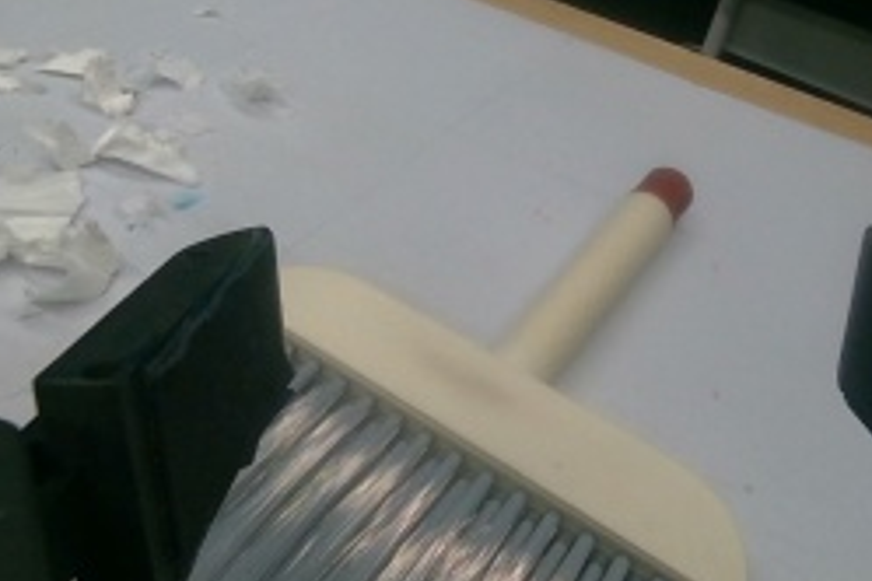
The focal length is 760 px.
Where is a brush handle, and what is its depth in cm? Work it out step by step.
Position in the image: (558, 323)
Opposite edges: (579, 255), (621, 291)
Size in the image = sqrt((621 - 579)^2 + (291 - 255)^2) = 55 px
True size ≈ 2.0 cm
Depth = focal length * true size / size in the image = 760 * 2.0 / 55 = 27.6 cm
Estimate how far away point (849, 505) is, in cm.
22.6
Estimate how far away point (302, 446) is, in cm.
20.6
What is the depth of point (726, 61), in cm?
170.3
